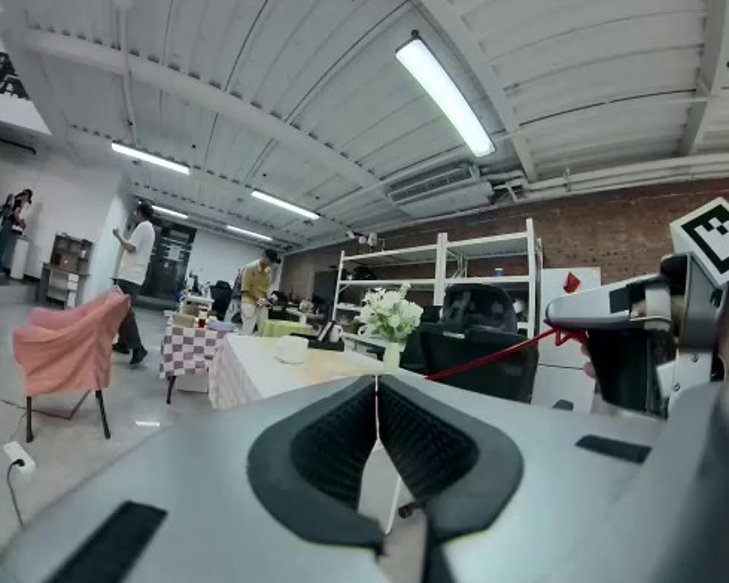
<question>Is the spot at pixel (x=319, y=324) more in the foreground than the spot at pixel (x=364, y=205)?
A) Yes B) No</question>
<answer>B</answer>
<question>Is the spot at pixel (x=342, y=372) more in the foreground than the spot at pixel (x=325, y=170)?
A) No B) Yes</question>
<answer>B</answer>
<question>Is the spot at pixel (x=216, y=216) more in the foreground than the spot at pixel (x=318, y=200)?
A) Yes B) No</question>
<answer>B</answer>
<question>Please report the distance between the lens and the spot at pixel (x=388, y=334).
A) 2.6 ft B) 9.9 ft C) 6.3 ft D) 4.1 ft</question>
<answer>A</answer>
